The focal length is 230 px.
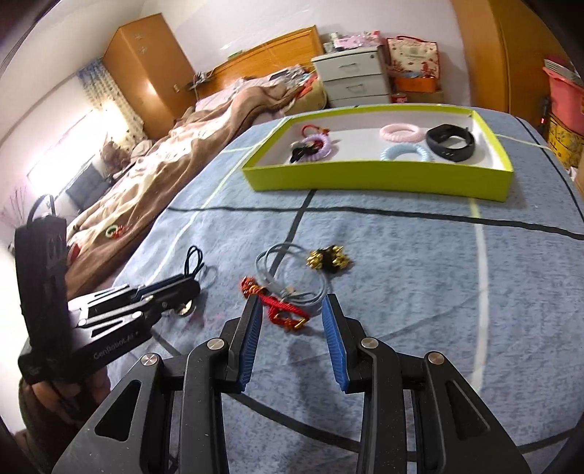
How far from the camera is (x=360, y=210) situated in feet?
0.582

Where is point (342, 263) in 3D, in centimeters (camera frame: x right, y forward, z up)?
(3.5, 14.9, -1.2)

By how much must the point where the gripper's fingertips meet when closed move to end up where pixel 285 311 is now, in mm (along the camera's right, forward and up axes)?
(-4, 7, -5)

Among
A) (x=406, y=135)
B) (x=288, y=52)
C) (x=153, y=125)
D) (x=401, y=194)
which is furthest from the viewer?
(x=153, y=125)

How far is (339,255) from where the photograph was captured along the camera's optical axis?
5.90 inches

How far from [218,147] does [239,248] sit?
639 millimetres

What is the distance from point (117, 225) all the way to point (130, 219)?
82 millimetres

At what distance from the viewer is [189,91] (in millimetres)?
1778

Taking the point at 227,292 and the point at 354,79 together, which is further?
the point at 354,79

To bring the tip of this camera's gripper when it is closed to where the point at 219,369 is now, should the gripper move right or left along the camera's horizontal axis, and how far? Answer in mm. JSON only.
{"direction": "left", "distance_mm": 26}

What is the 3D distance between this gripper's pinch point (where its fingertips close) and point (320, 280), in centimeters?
3.1

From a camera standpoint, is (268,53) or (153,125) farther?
(153,125)

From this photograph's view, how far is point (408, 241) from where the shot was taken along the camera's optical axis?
0.144 meters

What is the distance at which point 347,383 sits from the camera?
2.52 inches

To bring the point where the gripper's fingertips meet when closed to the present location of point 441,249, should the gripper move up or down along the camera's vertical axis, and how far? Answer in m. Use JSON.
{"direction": "up", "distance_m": 0.034}

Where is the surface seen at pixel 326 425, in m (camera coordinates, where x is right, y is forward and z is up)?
(0.019, 0.089, -0.095)

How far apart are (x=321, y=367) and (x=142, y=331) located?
0.113m

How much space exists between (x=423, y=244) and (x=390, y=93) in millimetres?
1376

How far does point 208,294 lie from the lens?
0.182 m

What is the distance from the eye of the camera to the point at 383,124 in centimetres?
25.8

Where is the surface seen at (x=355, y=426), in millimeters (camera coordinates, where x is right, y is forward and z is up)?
(33, 84, -93)

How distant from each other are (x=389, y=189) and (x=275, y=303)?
13.6cm

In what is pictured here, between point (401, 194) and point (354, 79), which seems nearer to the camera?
point (401, 194)

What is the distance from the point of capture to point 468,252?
0.387 ft

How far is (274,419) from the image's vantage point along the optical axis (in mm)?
99

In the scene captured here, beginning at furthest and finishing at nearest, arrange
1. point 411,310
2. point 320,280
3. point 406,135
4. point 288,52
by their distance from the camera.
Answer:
point 288,52
point 406,135
point 320,280
point 411,310

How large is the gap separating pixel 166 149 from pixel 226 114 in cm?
44.6
